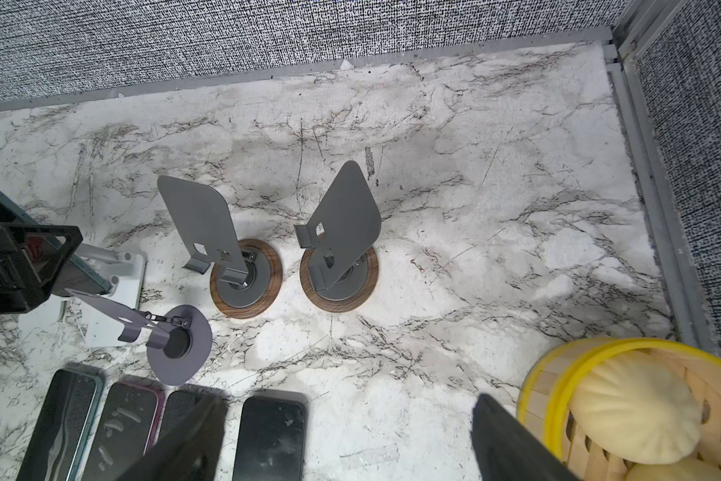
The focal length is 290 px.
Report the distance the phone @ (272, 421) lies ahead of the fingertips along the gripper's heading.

135 mm

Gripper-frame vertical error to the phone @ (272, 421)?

199 mm down

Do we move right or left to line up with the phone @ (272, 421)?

left

